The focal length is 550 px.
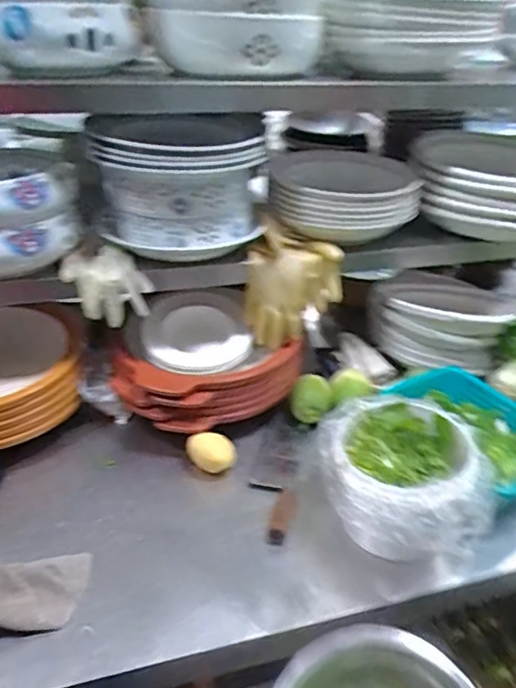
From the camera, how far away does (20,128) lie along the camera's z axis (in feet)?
3.345

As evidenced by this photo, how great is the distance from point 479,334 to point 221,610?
2.432ft

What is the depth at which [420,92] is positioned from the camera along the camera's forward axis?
1.348 metres

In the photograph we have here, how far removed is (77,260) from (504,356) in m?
0.859

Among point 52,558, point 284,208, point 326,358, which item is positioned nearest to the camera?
point 52,558

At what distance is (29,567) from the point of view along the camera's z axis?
0.793 m

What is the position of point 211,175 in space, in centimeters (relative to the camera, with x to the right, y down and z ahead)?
(-7.6, -27.5, 89.4)

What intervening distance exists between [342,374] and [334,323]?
0.400m

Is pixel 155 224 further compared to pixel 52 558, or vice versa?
pixel 155 224

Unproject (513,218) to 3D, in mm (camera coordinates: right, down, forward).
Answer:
(515, -254, 1107)

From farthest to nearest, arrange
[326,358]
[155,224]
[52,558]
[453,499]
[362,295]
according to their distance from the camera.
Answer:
[362,295] → [326,358] → [155,224] → [52,558] → [453,499]

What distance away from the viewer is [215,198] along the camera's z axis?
913mm

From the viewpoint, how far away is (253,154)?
3.002ft

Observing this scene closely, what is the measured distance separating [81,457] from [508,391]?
853 mm

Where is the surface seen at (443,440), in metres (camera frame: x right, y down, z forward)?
(0.288, 0.150, 0.855)

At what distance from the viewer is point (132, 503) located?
2.984ft

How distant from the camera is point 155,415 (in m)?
1.009

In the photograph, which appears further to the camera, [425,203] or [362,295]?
[362,295]

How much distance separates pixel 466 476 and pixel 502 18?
35.63 inches

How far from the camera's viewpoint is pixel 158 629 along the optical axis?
0.728 metres

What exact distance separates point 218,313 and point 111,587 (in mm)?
575

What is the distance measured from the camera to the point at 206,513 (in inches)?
35.66

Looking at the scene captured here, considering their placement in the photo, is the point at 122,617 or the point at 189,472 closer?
the point at 122,617
